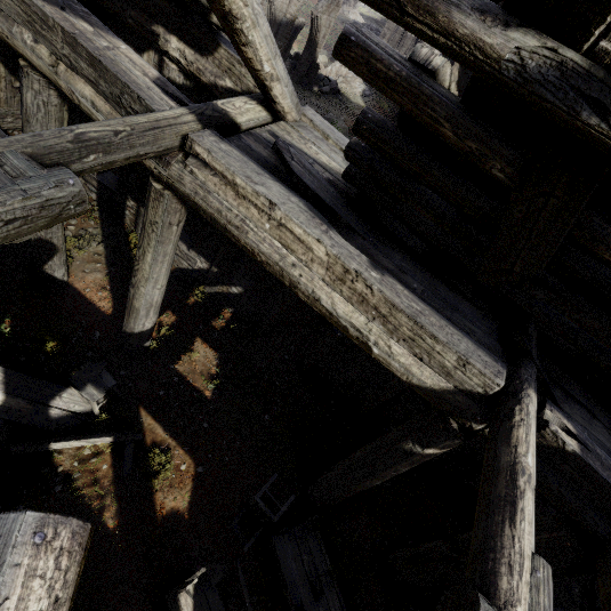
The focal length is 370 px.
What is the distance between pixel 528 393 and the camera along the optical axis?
12.7ft

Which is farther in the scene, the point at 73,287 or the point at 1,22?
the point at 73,287

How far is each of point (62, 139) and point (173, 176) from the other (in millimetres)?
1330

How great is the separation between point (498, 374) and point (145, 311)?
18.8 feet

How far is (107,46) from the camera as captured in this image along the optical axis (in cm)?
436

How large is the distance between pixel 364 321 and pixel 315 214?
1.33m

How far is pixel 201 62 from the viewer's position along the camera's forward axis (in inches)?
244

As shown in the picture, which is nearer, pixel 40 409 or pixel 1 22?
pixel 1 22

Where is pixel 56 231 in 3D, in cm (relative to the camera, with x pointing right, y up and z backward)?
(-471, 140, -695)

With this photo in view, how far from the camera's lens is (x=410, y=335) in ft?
12.9

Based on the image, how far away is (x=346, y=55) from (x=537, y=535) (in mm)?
5758

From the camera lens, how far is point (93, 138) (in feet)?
10.9

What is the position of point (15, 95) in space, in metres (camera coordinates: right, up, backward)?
(-5.54, 4.02, -7.03)

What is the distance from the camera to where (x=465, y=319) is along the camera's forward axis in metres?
4.42

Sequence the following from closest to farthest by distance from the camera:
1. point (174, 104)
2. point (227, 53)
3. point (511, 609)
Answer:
point (511, 609)
point (174, 104)
point (227, 53)

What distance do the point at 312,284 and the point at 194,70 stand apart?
479 cm

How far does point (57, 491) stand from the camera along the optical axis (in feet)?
19.1

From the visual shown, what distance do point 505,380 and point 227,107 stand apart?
473 centimetres

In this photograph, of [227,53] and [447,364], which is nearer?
[447,364]

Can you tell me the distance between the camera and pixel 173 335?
8.45 meters

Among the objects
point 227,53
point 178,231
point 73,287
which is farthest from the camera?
point 73,287

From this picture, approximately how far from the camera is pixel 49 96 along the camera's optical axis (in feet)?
16.3

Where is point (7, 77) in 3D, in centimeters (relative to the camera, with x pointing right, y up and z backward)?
(-542, 416, -669)
